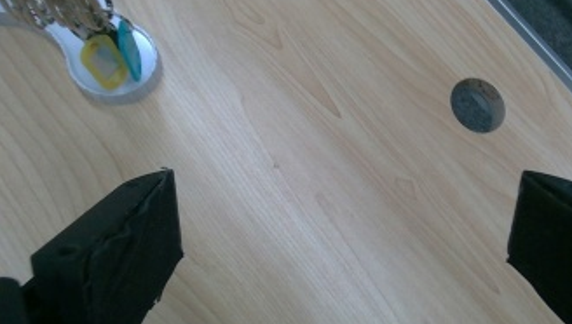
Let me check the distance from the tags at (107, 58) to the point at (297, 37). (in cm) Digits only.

13.9

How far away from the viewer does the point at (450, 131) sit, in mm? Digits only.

300

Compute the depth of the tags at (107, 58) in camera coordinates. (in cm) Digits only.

24.0

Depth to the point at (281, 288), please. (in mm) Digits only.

255

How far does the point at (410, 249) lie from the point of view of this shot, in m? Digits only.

0.271

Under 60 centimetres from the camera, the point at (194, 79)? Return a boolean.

True

